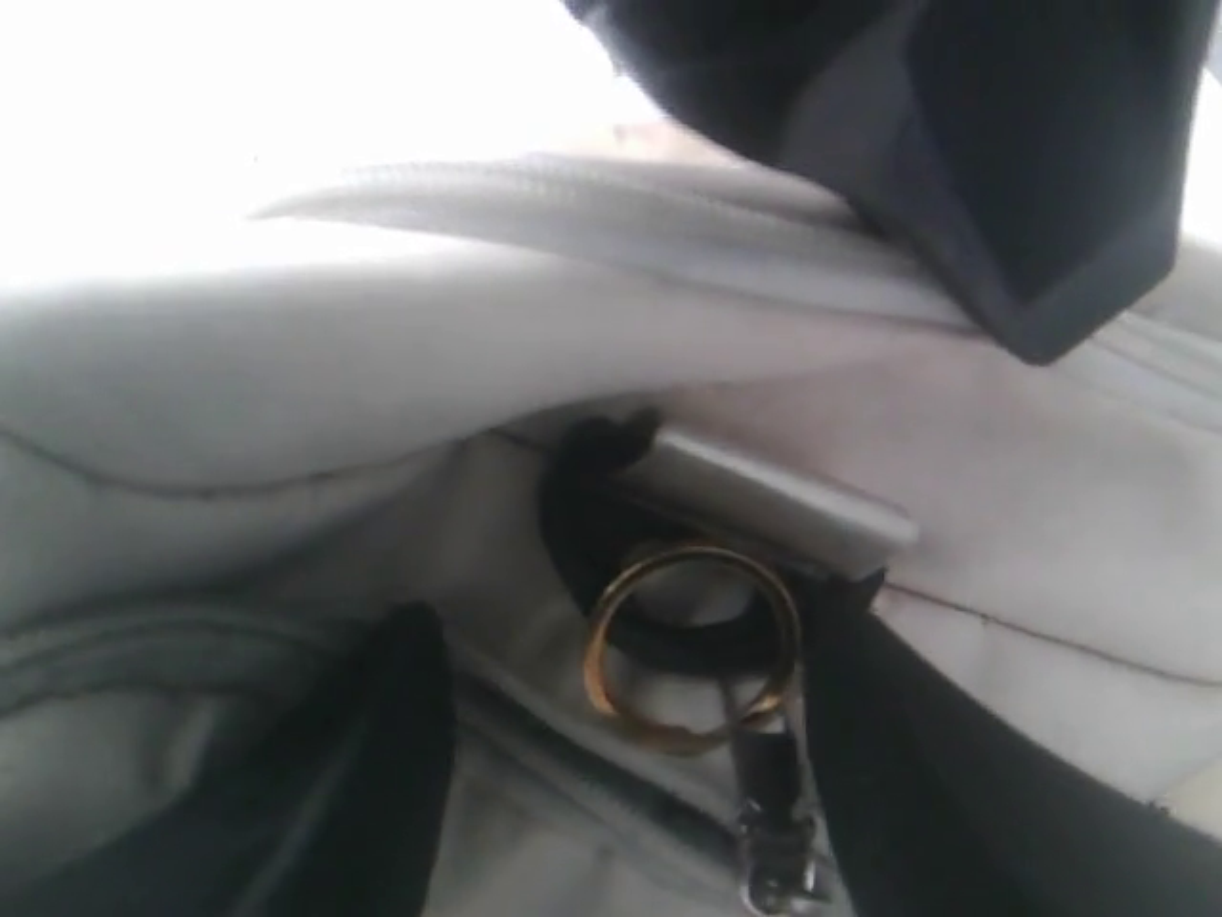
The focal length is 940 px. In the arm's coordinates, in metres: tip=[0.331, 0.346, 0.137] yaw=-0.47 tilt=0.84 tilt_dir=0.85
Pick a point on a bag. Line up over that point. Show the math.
Bag: at (340, 373)
Going straight down, the gripper lands at: (621, 679)
Error right in the picture ≈ -0.038 m
Error up in the picture ≈ 0.020 m
Picture right, in the arm's axes = (cos(yaw), sin(yaw)) = (cos(-0.47), sin(-0.47)) = (0.892, -0.453)
Picture up, in the arm's axes = (-sin(yaw), cos(yaw)) = (0.453, 0.892)
Move = error right × picture right + error up × picture up = -0.038 × (0.892, -0.453) + 0.020 × (0.453, 0.892) = (-0.025, 0.035) m
Target = tip + move = (0.331, 0.346) + (-0.025, 0.035) = (0.306, 0.381) m
Distance to move = √((-0.025)² + 0.035²) = 0.043 m
Lined up to begin with (within 0.02 m)? 0.043 ≥ 0.02, so no
